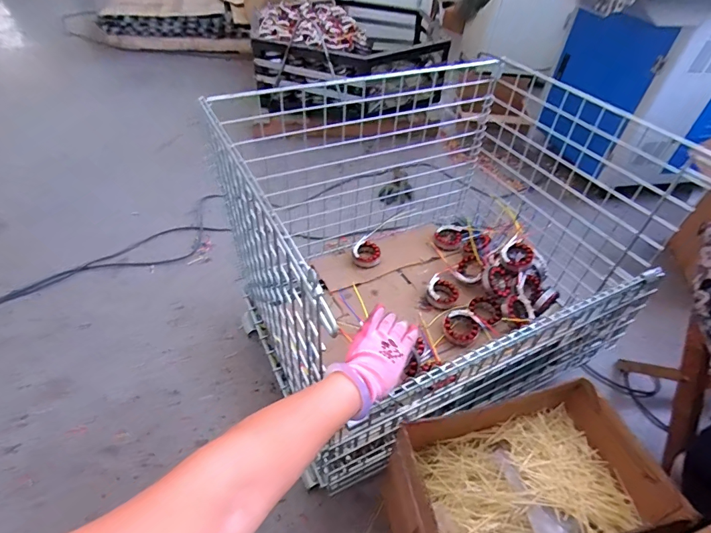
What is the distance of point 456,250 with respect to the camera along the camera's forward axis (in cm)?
121.9

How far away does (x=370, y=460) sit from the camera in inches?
29.99

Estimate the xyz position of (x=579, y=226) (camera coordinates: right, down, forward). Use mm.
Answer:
(548, -98, 983)

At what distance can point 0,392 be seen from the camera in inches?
39.12

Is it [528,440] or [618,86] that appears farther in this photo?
[618,86]

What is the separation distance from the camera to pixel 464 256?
3.872ft

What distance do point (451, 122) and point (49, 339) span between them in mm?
1260

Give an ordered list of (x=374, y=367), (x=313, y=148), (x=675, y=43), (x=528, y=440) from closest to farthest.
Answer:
(x=374, y=367)
(x=528, y=440)
(x=313, y=148)
(x=675, y=43)

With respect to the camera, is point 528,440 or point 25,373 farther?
point 25,373

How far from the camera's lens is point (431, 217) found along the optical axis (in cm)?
133.6

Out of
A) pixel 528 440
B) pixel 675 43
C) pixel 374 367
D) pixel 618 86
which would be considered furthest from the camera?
pixel 618 86

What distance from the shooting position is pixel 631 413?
102.4 cm

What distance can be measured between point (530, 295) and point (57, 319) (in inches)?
52.32

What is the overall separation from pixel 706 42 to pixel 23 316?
7.188 feet

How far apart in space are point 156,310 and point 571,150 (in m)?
1.216

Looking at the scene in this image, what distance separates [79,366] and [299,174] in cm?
76.9

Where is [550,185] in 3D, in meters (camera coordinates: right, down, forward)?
(0.496, -0.208, 1.026)

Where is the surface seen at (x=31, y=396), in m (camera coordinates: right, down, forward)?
(-0.802, 0.321, 1.006)

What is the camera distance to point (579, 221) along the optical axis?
3.224ft

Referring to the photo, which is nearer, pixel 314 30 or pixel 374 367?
pixel 374 367

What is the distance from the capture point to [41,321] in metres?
1.149

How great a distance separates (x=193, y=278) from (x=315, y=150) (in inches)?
24.34

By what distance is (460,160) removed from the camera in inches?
48.02
